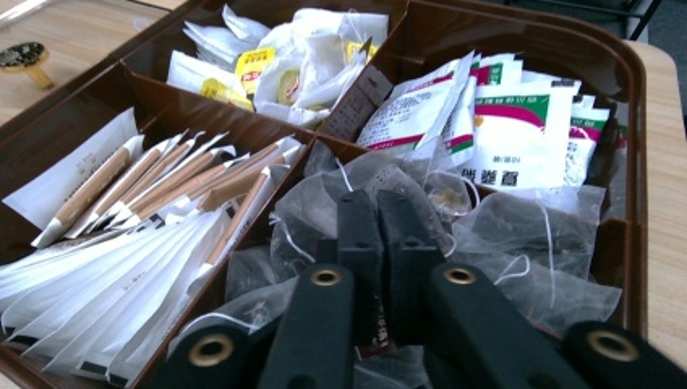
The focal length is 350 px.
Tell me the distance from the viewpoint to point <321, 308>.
The depth is 0.061 m.
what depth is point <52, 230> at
0.155 m or so.
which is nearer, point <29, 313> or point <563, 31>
Should be point <29, 313>.
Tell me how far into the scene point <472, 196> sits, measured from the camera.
I'd say 0.140 m.
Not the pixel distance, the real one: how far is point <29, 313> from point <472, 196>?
Looks like 0.167 m.
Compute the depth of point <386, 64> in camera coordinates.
I'd estimate 0.219 m.
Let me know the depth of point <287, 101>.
Looks like 0.194 m.
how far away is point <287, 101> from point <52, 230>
It comes to 0.125 m.
